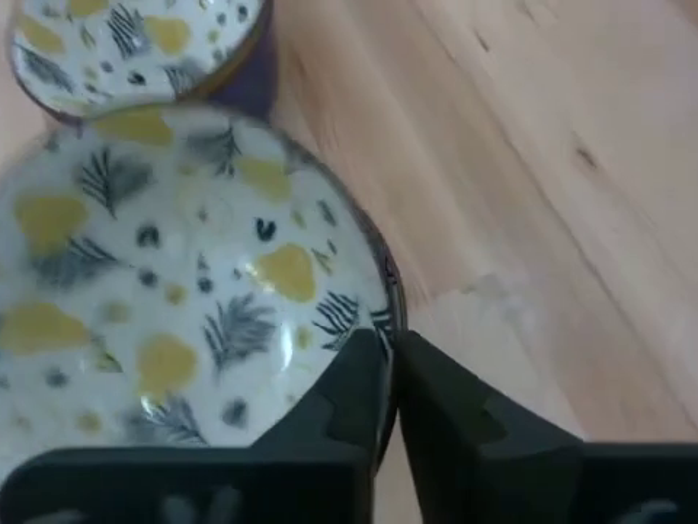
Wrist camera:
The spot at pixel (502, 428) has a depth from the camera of 62mm.
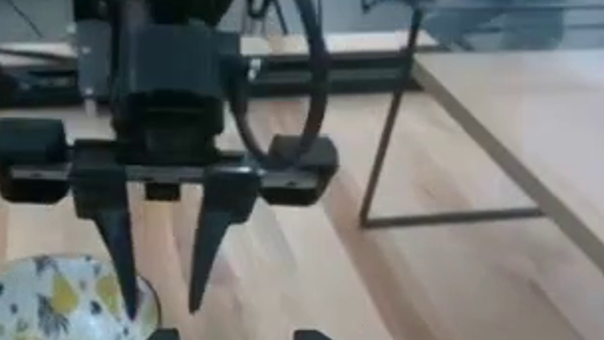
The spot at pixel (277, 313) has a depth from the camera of 454mm.
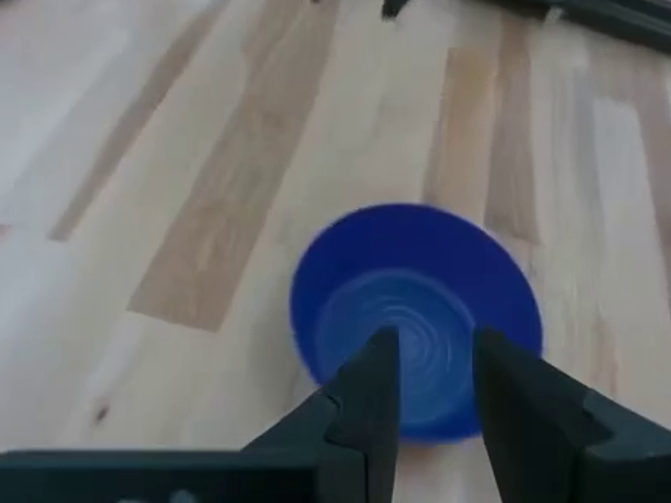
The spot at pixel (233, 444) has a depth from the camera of 228mm.
